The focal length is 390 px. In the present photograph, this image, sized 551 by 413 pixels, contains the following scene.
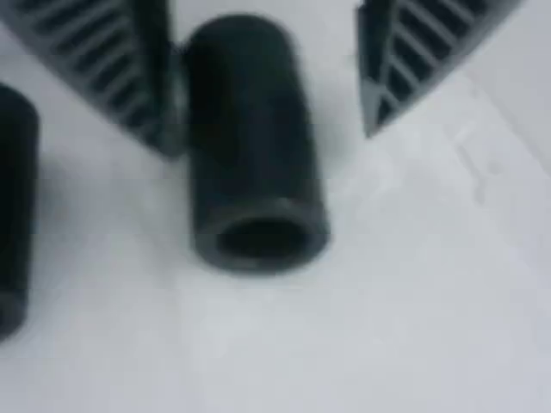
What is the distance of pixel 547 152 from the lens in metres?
0.095

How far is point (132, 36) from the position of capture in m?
0.090

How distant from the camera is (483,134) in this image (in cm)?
9.7

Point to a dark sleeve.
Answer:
[250,154]

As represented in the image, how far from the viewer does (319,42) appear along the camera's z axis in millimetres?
97

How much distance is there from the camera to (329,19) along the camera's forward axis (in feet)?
0.317

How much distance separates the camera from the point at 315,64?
0.098 m
